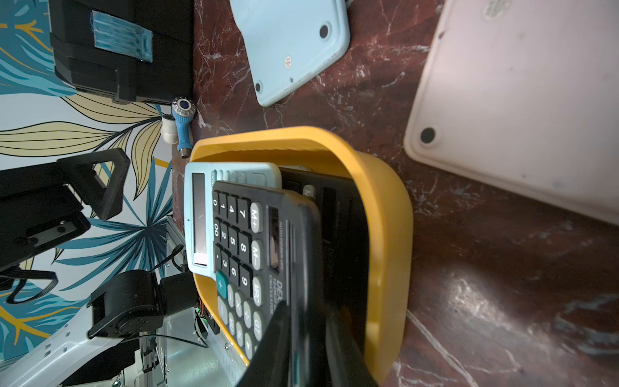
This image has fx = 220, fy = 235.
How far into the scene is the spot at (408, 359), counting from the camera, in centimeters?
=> 14.3 centimeters.
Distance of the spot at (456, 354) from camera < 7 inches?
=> Yes.
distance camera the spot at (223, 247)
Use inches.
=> 7.1 inches.
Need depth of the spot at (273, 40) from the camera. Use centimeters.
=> 20.0 centimeters.
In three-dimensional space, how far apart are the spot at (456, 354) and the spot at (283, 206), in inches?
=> 5.0 inches.
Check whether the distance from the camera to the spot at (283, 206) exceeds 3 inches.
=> Yes.
